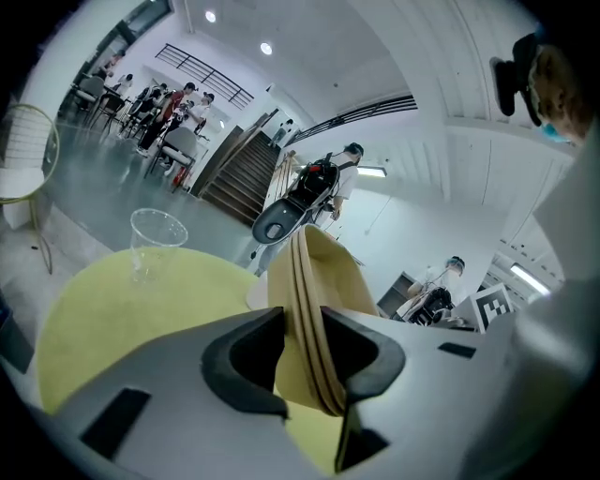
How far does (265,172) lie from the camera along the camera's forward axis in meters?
3.713

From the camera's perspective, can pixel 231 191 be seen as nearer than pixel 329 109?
Yes

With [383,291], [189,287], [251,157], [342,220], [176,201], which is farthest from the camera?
[251,157]

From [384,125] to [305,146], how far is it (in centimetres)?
254.7

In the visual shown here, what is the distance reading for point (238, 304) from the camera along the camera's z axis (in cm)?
32.2

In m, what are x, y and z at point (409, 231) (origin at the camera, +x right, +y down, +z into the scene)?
(1.673, -0.135, 1.863)

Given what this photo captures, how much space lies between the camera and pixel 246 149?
343.4cm

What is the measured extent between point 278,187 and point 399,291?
3167mm

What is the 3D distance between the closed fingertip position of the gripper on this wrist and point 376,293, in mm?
2137

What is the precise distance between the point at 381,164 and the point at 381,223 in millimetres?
1184

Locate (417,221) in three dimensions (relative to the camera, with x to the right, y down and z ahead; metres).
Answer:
(1.809, -0.281, 1.812)

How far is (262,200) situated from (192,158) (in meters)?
1.758

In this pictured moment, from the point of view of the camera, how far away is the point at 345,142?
7.778ft

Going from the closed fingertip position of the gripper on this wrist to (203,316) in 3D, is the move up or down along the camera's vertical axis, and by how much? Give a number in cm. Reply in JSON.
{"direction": "down", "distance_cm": 9.7}

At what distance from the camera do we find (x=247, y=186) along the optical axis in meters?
2.919

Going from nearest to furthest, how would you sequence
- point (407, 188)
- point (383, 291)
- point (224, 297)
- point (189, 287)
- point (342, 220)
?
point (189, 287), point (224, 297), point (383, 291), point (407, 188), point (342, 220)

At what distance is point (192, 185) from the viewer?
5.732 feet

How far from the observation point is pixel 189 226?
130.4cm

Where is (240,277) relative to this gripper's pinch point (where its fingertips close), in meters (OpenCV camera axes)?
(-0.198, 0.065, 0.312)

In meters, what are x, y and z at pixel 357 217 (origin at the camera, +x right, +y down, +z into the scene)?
(1.138, -0.437, 2.683)

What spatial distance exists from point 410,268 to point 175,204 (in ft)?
10.187

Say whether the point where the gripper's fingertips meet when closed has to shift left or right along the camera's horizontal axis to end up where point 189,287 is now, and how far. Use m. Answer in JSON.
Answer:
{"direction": "left", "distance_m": 0.250}

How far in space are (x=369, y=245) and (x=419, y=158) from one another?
1587mm

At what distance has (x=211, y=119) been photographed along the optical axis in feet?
11.986

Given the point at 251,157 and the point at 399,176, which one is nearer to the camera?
the point at 399,176

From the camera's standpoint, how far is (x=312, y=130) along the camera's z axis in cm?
397.8

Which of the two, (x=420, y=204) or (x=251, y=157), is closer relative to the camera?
(x=420, y=204)
